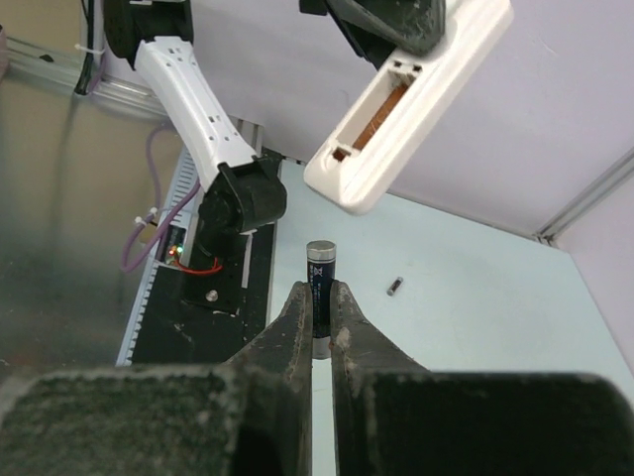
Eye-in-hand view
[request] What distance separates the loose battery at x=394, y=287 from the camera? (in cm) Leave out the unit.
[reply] 67.6
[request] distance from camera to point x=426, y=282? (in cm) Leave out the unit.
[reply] 71.6
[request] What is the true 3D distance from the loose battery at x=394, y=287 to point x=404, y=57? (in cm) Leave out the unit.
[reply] 49.9
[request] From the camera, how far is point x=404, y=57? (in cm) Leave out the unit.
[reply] 21.3
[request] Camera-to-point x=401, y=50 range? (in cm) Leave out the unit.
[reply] 21.7
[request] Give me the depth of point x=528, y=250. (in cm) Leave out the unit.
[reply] 90.9
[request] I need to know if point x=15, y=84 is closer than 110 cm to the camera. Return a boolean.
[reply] true
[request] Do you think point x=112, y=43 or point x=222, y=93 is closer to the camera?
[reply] point x=112, y=43
